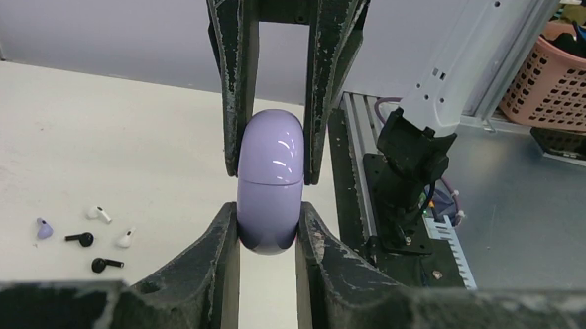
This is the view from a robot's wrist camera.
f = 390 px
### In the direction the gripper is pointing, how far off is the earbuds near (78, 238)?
14 cm

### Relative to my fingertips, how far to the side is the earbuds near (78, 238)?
22 cm left

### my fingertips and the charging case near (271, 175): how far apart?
4 cm

